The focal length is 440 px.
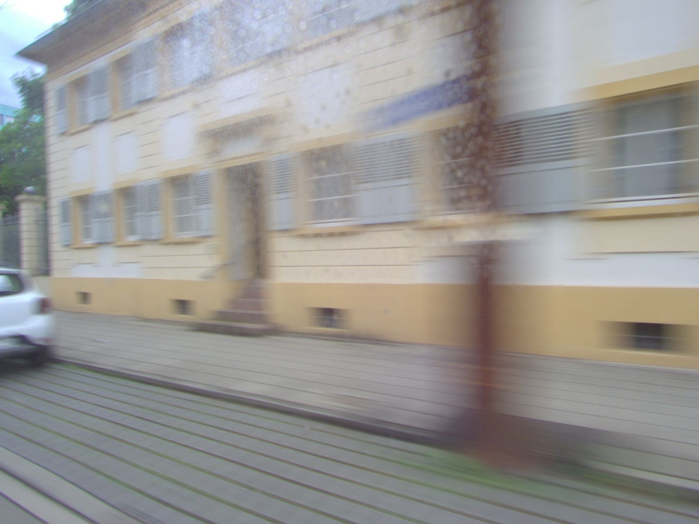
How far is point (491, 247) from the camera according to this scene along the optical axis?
2903mm

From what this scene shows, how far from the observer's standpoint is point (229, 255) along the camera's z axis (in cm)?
940

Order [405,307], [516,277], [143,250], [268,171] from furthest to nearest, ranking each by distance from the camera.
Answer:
[143,250], [268,171], [405,307], [516,277]

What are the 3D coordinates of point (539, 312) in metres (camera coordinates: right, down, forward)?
(2.58, 0.65, 5.81)

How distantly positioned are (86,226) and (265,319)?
8.31 metres

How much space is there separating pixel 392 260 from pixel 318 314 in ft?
6.09

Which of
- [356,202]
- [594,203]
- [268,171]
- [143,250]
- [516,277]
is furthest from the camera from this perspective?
[143,250]

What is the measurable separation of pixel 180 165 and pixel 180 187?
0.86 m

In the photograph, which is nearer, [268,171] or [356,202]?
[356,202]

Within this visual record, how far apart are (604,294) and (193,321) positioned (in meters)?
8.07

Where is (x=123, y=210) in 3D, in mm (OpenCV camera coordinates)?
(-6017, -1306, 12035)

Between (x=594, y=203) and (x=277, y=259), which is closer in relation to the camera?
(x=594, y=203)

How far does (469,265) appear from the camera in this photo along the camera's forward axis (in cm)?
298

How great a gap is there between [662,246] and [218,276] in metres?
7.83

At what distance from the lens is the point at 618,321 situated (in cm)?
529

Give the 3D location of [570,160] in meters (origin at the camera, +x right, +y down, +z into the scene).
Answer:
(2.87, -1.27, 5.56)

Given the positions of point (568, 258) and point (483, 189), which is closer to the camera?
point (483, 189)

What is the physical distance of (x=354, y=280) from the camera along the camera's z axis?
741cm

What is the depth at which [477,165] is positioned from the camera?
2943 millimetres

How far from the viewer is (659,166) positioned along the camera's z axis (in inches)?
205

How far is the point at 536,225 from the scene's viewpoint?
5903 mm

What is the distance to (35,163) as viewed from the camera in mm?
32959

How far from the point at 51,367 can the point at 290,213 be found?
4.40m
